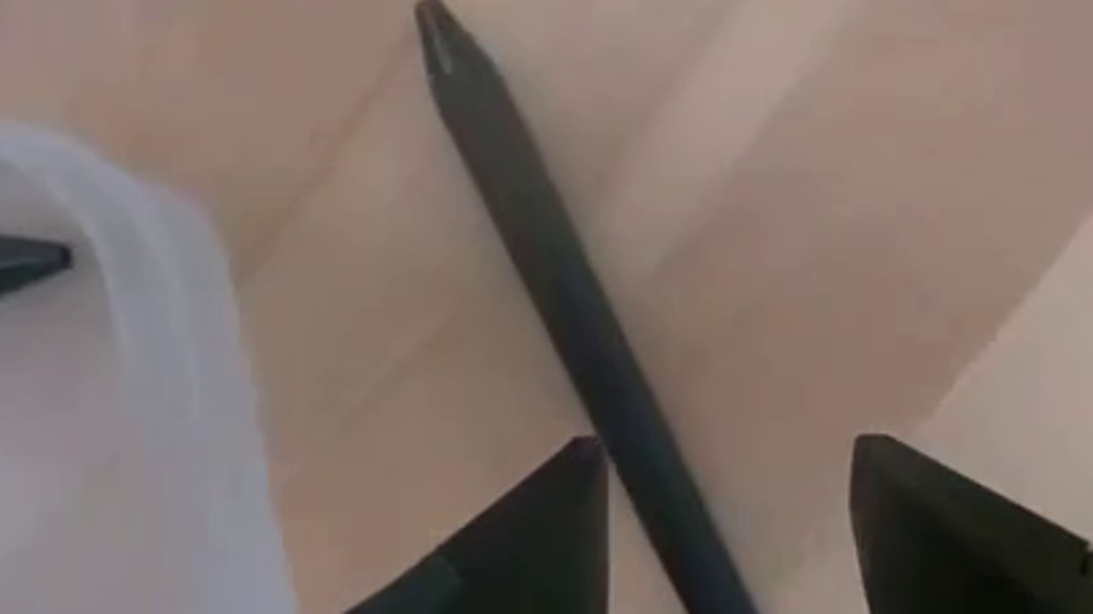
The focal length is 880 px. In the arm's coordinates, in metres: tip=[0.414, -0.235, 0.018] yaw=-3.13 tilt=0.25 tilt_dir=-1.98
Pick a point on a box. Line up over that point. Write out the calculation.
Box: at (20, 372)
Where the gripper would land: (693, 449)
Offset right in the picture: about -0.092 m
Offset up in the picture: about 0.013 m
Picture right, in the arm's axes = (cos(yaw), sin(yaw)) = (cos(-3.13), sin(-3.13)) = (-1.000, -0.012)
Picture up, in the arm's axes = (-sin(yaw), cos(yaw)) = (0.012, -1.000)
Move = offset right * picture right + offset up * picture up = -0.092 * (-1.000, -0.012) + 0.013 * (0.012, -1.000) = (0.092, -0.012) m
Goal = tip + move = (0.414, -0.235) + (0.092, -0.012) = (0.506, -0.247) m
Length of the move = sqrt(0.092^2 + (-0.012)^2) = 0.093 m
Lined up to begin with (within 0.02 m)? 0.093 >= 0.02, so no
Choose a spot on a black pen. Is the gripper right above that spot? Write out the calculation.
Black pen: at (585, 372)
Where the gripper would land: (693, 449)
Offset right in the picture: about -0.016 m
Offset up in the picture: about 0.011 m
Picture right, in the arm's axes = (cos(yaw), sin(yaw)) = (cos(-3.13), sin(-3.13)) = (-1.000, -0.012)
Picture up, in the arm's axes = (-sin(yaw), cos(yaw)) = (0.012, -1.000)
Move = offset right * picture right + offset up * picture up = -0.016 * (-1.000, -0.012) + 0.011 * (0.012, -1.000) = (0.016, -0.011) m
Goal = tip + move = (0.414, -0.235) + (0.016, -0.011) = (0.430, -0.246) m
Length of the move = sqrt(0.016^2 + (-0.011)^2) = 0.019 m
Lined up (within 0.02 m)? 0.019 < 0.02, so yes
